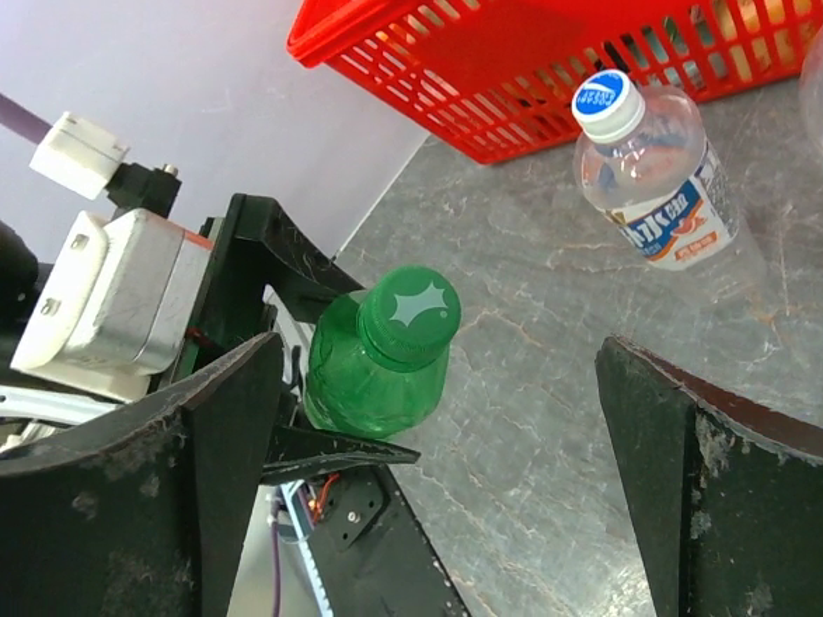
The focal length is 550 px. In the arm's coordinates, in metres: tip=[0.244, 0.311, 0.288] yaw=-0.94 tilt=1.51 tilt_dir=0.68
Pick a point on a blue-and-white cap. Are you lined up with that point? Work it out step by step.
Blue-and-white cap: pixel (607, 103)
Where the gripper would land if lowered vertically: (731, 514)
Gap right in the picture ≈ 0.044 m (measured parallel to the ground, though from here the point appears left of the landing spot)
Gap up in the picture ≈ 0.143 m
Picture right, in the arm's axes = (cos(yaw), sin(yaw)) = (cos(-0.94), sin(-0.94)) = (0.590, -0.808)
Picture up, in the arm's axes = (-sin(yaw), cos(yaw)) = (0.808, 0.590)
Move = gap right · picture right + gap up · picture up = 0.044 · (0.590, -0.808) + 0.143 · (0.808, 0.590) = (0.142, 0.049) m
Goal = tip + move = (0.244, 0.311) + (0.142, 0.049) = (0.386, 0.360) m
Distance to move = √(0.142² + 0.049²) = 0.150 m
Lined up (within 0.02 m)? 0.150 ≥ 0.02, so no
